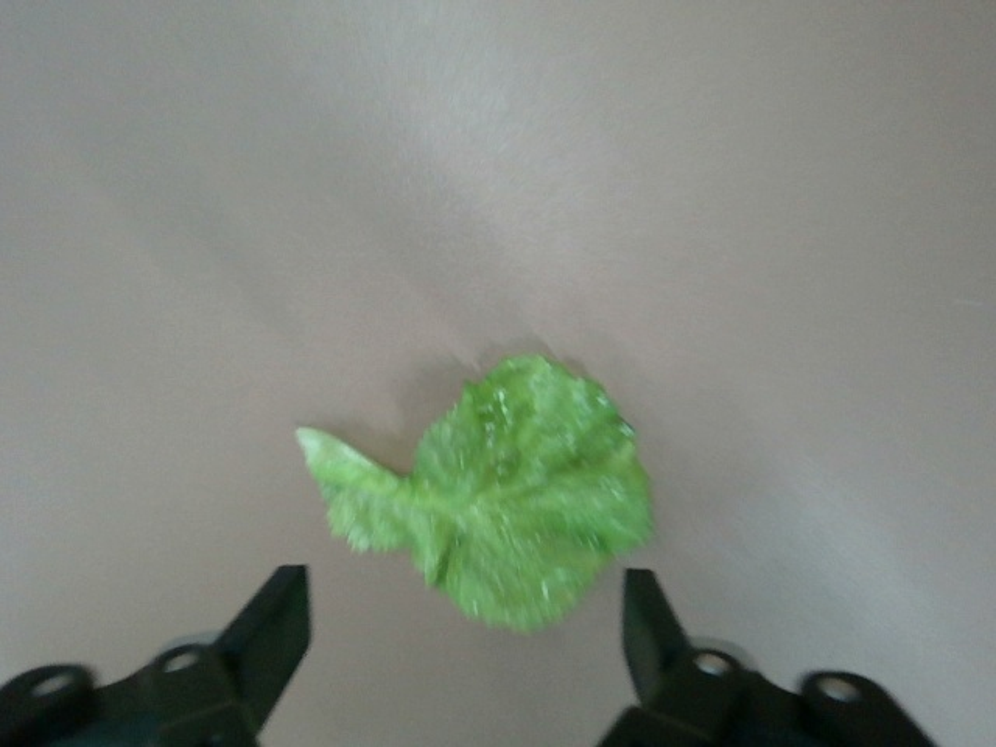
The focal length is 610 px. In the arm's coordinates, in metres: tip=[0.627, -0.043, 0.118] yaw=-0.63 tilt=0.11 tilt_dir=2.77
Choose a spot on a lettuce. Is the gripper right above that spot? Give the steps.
Lettuce: pixel (523, 490)
Where the gripper would land: (508, 480)
Gap right in the picture ≈ 0.008 m
Gap up in the picture ≈ -0.006 m
Picture right, in the arm's axes = (cos(yaw), sin(yaw)) = (cos(-0.63), sin(-0.63)) = (0.808, -0.589)
Picture up, in the arm's axes = (-sin(yaw), cos(yaw)) = (0.589, 0.808)
Move = gap right · picture right + gap up · picture up = 0.008 · (0.808, -0.589) + (-0.006) · (0.589, 0.808) = (0.003, -0.010) m
New position = tip + move = (0.627, -0.043) + (0.003, -0.010) = (0.630, -0.053) m
Distance to move = √(0.003² + (-0.010)²) = 0.010 m
Lined up (within 0.02 m)? 0.010 < 0.02, so yes
